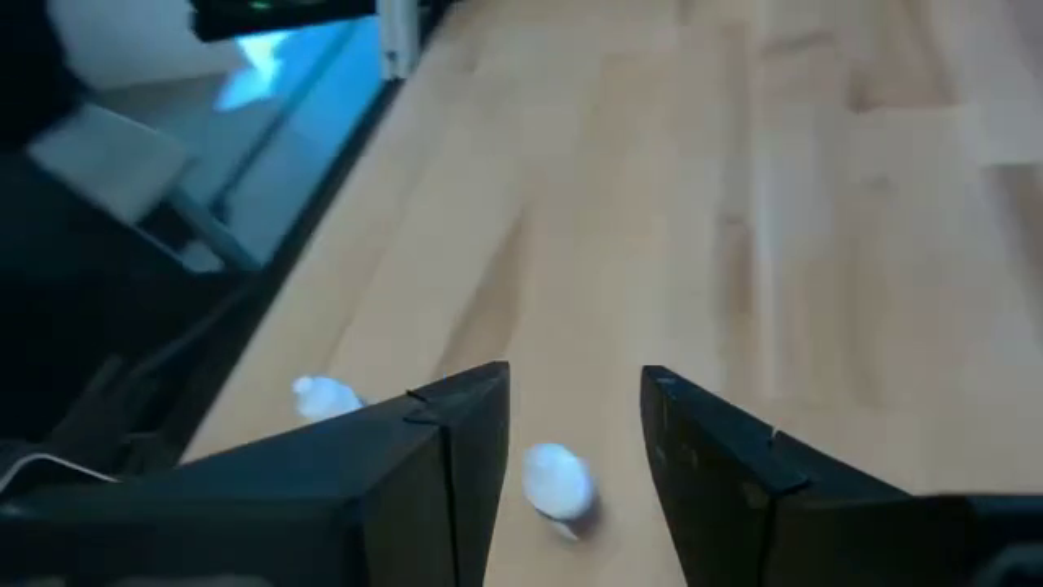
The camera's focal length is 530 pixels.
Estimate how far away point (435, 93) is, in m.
0.35
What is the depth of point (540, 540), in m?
0.17
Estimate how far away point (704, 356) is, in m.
0.19
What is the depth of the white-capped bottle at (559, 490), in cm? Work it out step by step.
True size ≈ 1.8 cm
Opposite edges: (539, 511), (586, 464)
Size in the image = √((586 - 539)² + (511 - 464)²) = 66 px
Depth = focal length · true size / size in the image = 530 · 1.8 / 66 = 14.5 cm
